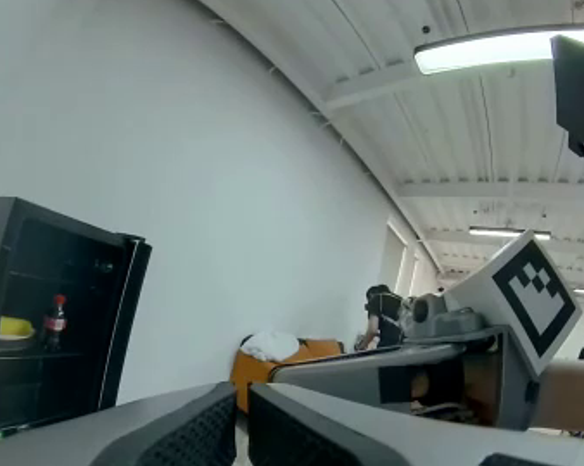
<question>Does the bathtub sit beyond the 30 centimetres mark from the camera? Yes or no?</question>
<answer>not in frame</answer>
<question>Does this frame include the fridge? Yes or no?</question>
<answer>yes</answer>
